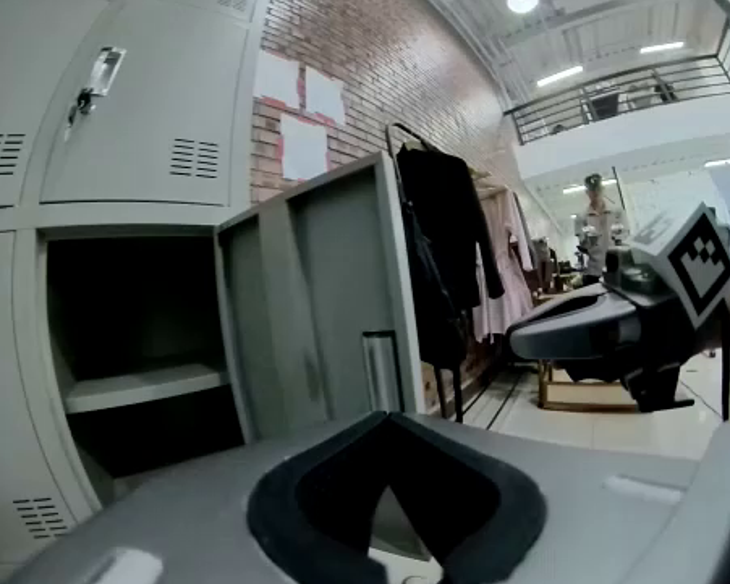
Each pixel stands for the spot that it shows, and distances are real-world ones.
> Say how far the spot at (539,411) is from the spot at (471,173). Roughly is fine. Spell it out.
one hundred thirty-eight centimetres
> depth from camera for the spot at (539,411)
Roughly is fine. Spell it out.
one hundred sixteen centimetres
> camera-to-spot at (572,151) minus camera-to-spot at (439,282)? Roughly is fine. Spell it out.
one hundred seventy-five centimetres
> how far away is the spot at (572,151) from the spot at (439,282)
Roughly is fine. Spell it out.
three hundred seventy-two centimetres
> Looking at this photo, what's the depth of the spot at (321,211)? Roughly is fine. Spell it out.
twenty-four centimetres
